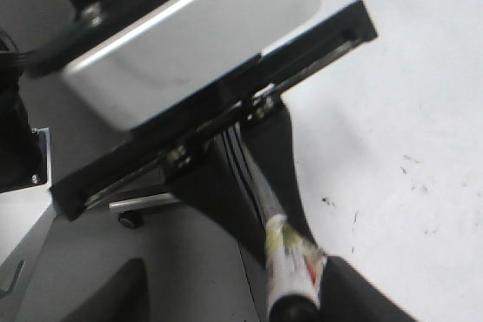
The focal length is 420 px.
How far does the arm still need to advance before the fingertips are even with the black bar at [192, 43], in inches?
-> 0.5 in
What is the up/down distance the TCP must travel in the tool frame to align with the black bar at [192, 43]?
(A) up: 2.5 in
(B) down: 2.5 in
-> A
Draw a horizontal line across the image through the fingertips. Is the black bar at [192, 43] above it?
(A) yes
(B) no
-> A
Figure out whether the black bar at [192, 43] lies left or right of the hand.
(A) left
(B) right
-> A
